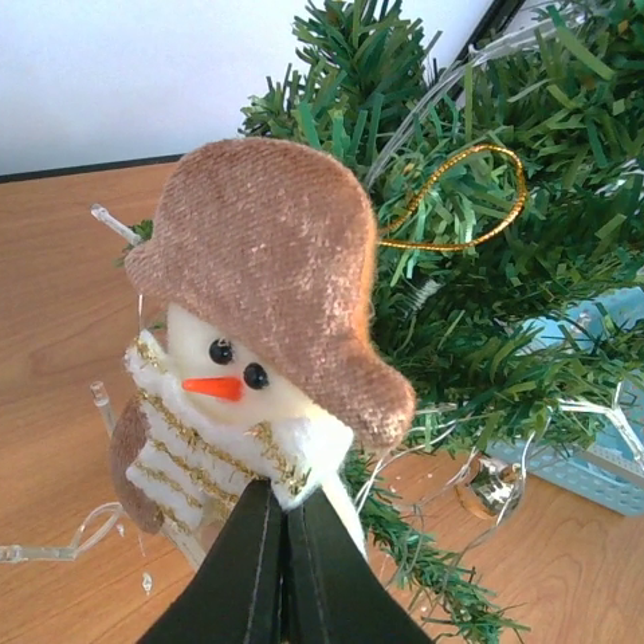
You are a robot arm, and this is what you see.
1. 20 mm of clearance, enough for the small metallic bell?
nope
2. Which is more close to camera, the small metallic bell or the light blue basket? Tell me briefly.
I'd say the small metallic bell.
